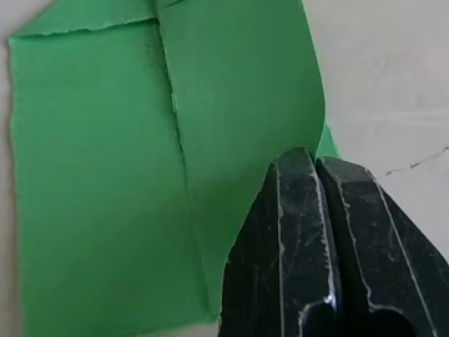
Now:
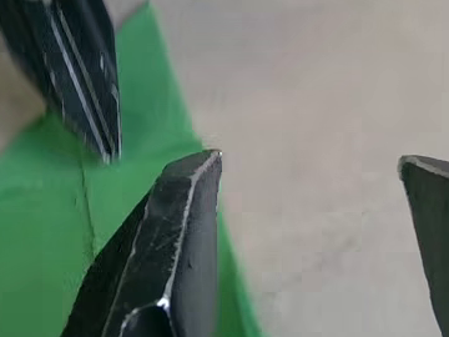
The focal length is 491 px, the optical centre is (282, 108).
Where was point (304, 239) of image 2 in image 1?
[385, 151]
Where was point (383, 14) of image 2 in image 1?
out of view
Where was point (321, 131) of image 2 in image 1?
[411, 43]
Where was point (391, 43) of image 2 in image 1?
out of view
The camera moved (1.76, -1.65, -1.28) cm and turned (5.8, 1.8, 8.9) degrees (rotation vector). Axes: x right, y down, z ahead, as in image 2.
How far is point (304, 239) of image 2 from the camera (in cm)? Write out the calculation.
In image 1: (385, 151)
Lens distortion: small
With the camera's turn undone = (385, 151) rotated by (-5.8, -1.8, -8.9) degrees = (380, 186)
Disparity in x = 380 − 304 = 76 px
Pixels from centre = 380 − 282 = 98 px
Depth = (focal length × move right − pixels from centre × move ahead) / disparity = (491 × 1.76 − 98 × (-1.28)) / 76 = (864.16 − (-125.44)) / 76 = 989.6 / 76 = 13.0 cm
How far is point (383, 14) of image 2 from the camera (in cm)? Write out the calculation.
In image 1: out of view, so can't triangulate
Estimated depth ≈ 18.1 cm
